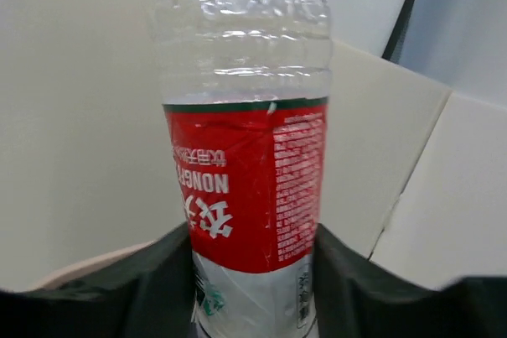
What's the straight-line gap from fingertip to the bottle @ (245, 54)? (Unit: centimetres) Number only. 8
